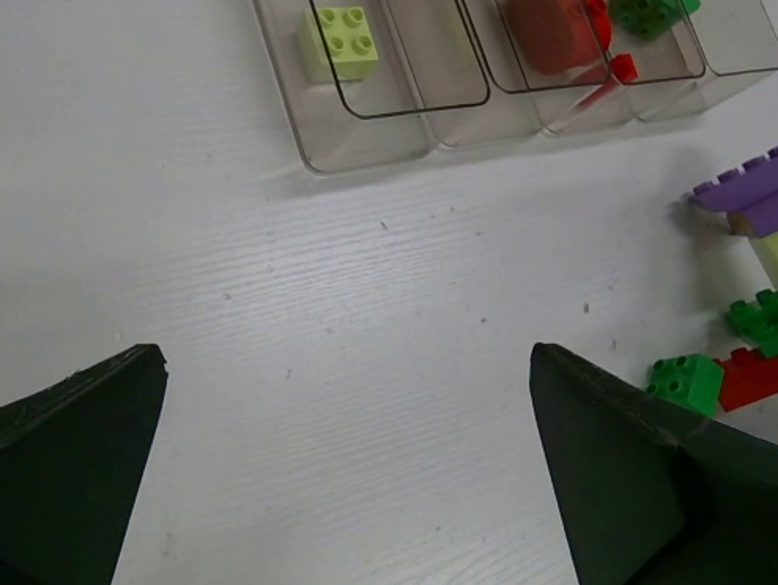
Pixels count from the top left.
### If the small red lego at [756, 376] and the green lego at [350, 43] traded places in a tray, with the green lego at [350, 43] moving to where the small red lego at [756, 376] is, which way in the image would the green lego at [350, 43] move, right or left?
right

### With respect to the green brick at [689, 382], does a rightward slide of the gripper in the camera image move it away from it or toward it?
toward it

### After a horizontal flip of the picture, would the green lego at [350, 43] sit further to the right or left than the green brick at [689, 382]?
right

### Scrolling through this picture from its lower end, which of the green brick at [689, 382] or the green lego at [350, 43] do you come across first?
the green brick

